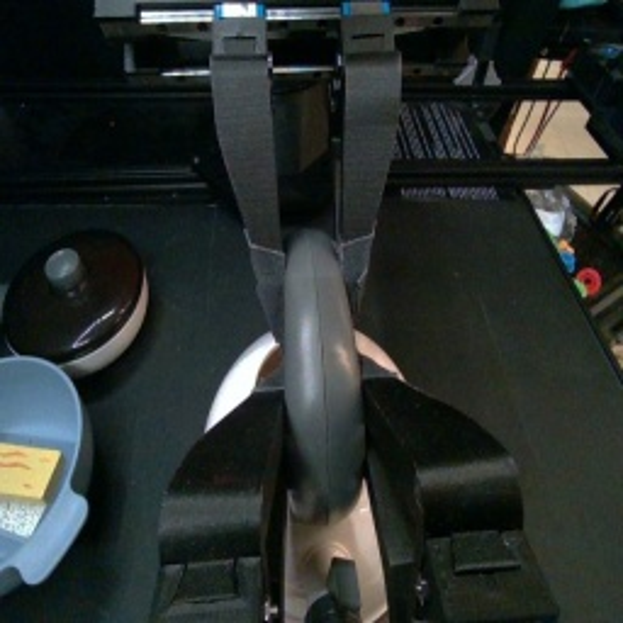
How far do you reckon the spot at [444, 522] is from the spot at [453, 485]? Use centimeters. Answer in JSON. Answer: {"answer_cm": 0.5}
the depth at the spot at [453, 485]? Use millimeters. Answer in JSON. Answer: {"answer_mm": 72}
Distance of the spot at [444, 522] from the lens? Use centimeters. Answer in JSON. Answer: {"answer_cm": 7.1}
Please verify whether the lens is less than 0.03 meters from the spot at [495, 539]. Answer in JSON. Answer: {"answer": false}
